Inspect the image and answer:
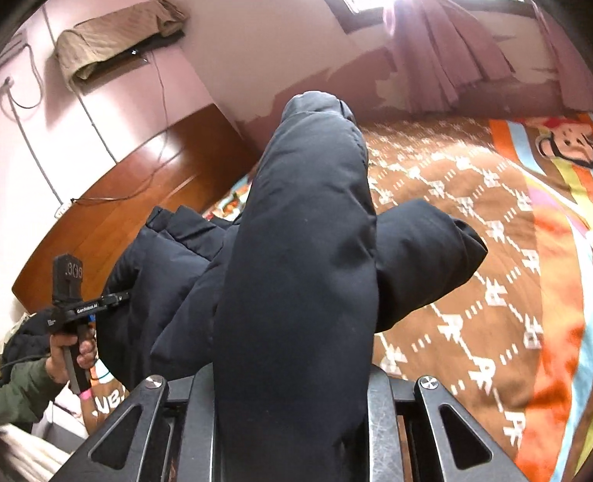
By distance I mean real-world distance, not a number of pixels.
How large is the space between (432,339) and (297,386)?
0.708ft

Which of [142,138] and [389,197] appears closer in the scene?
[389,197]

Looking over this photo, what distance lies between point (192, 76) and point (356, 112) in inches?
40.11

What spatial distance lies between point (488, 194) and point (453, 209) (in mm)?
66

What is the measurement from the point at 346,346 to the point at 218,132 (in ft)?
4.55

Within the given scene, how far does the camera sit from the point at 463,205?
29.2 centimetres

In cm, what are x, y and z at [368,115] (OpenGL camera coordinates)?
(32.6, 57.2, -92.8)

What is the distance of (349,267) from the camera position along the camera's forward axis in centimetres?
8.2

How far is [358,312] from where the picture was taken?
75mm

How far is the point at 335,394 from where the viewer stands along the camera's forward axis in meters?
0.06

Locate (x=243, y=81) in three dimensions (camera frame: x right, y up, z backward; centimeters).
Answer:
(-28.5, 88.8, -106.6)

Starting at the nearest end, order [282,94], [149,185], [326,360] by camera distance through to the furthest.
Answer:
[326,360]
[149,185]
[282,94]

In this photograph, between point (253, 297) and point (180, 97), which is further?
point (180, 97)

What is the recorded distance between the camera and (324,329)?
69 mm

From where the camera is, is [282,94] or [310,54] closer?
[310,54]

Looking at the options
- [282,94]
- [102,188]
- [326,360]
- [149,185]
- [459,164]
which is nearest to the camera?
[326,360]

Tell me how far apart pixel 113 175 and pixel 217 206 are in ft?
1.74

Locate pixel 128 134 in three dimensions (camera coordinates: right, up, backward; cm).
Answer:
(-82.9, 55.1, -87.6)

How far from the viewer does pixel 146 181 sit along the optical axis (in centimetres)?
90.8

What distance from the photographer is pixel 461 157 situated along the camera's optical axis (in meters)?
0.33

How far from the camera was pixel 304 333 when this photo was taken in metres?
0.07

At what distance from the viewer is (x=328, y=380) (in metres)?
0.06

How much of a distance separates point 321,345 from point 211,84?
156.0 centimetres
